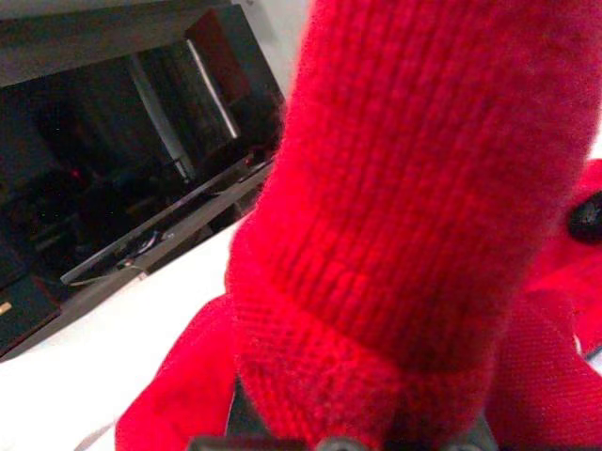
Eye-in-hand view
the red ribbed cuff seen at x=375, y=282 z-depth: 0.078 m
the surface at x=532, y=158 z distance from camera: 0.077 m
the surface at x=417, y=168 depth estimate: 0.076 m
